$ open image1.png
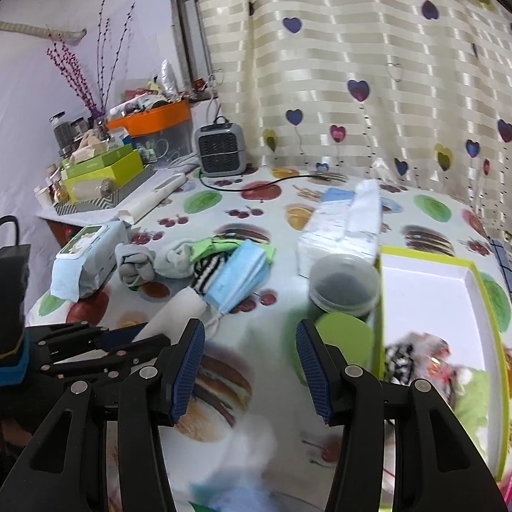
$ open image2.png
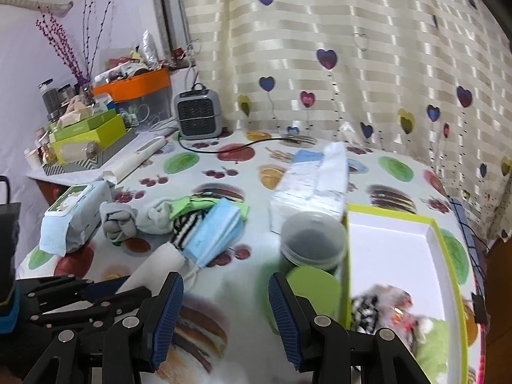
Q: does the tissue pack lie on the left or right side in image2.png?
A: Left.
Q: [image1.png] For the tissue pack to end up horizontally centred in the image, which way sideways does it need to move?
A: Right.
